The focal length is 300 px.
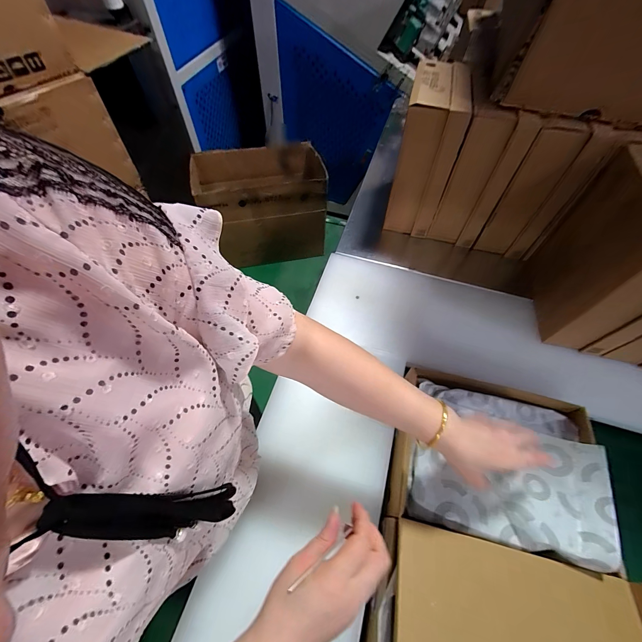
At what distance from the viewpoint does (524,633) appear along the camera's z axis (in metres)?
0.343

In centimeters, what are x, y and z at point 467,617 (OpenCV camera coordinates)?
(17.3, 35.0, 35.1)

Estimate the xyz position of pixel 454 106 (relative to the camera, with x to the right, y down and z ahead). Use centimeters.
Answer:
(25.0, -40.3, 55.7)

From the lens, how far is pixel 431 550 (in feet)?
1.289

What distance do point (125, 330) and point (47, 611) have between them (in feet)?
0.549

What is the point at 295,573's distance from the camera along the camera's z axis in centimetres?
27.0

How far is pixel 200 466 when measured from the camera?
0.787 ft

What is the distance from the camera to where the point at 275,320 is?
0.279 metres

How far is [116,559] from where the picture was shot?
0.202 meters

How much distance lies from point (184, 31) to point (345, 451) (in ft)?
5.523

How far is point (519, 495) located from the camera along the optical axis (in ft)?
1.396

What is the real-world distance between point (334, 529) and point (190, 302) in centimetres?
25.7

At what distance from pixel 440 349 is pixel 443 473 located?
11.89 inches

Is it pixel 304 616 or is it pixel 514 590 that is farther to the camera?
pixel 514 590

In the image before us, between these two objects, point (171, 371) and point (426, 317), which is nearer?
point (171, 371)

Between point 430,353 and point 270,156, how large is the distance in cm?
129.1

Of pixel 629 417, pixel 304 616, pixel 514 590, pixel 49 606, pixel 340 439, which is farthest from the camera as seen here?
pixel 629 417

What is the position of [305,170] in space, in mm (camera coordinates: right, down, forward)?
(-79, -763, 1507)

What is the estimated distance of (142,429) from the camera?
0.640ft

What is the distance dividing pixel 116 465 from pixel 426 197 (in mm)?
771

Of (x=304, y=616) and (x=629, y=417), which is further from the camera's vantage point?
(x=629, y=417)

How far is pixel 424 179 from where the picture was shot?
27.45 inches

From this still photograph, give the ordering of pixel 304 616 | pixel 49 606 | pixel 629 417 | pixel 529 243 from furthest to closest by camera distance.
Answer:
pixel 529 243 → pixel 629 417 → pixel 304 616 → pixel 49 606
